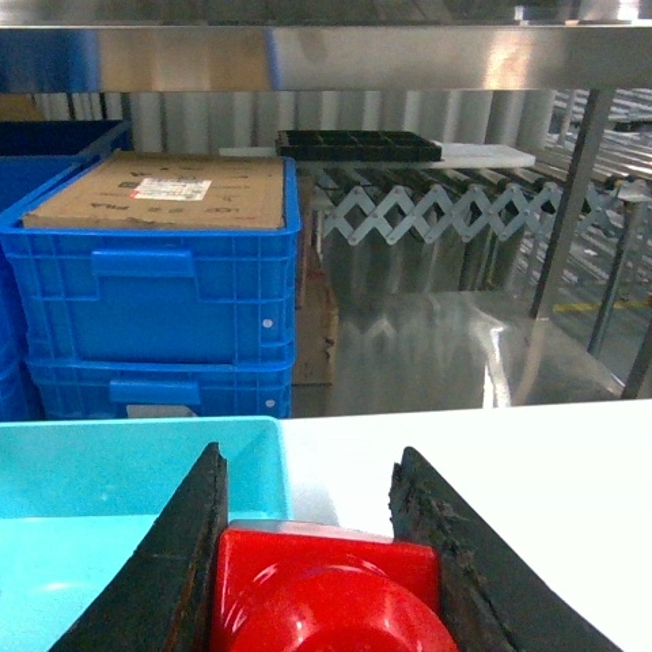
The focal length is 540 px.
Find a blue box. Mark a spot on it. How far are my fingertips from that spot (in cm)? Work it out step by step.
Where the fingertips would meet: at (307, 461), depth ≈ 10.1 cm
Blue box: at (184, 298), depth ≈ 58.7 cm
Ahead = object depth - fingertip depth = 58.7 - 10.1 = 48.6 cm
Right of the fingertips ≈ -9.0 cm
Down from the fingertips ≈ -6.7 cm
Straight-line distance = sqrt(ahead^2 + right^2 + down^2) = sqrt(48.6^2 + (-9.0)^2 + (-6.7)^2) = 49.9 cm
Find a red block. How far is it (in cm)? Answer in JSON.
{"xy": [300, 587], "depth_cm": 6.8}
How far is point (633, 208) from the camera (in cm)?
152.3
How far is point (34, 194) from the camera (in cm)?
70.5
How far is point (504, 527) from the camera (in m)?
0.482
